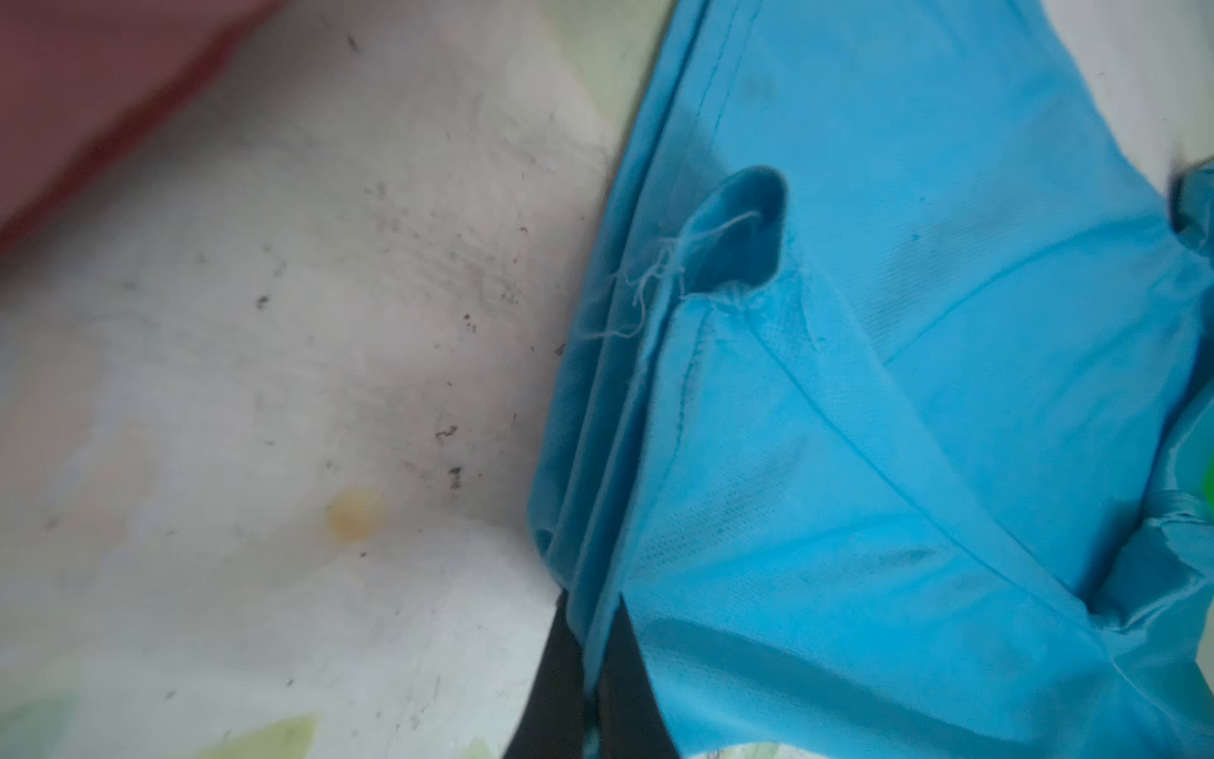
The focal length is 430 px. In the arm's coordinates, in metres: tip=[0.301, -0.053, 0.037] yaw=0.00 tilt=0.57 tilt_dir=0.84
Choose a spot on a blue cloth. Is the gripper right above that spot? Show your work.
Blue cloth: pixel (855, 393)
Spot straight below the gripper: (548, 553)
Gap right in the image ~ 0.098 m
Gap up in the image ~ 0.040 m
Image right, in the arm's axes = (cos(yaw), sin(yaw)) = (cos(0.00), sin(0.00)) = (1.000, 0.000)
Image up, in the arm's axes = (-sin(yaw), cos(yaw)) = (0.000, 1.000)
Move = gap right * image right + gap up * image up = 0.098 * (1.000, 0.000) + 0.040 * (0.000, 1.000) = (0.098, 0.040) m
Goal = tip + move = (0.301, -0.053) + (0.098, 0.040) = (0.399, -0.013) m
Distance to move = sqrt(0.098**2 + 0.040**2) = 0.106 m
Lined up (within 0.02 m)? 0.106 >= 0.02, so no
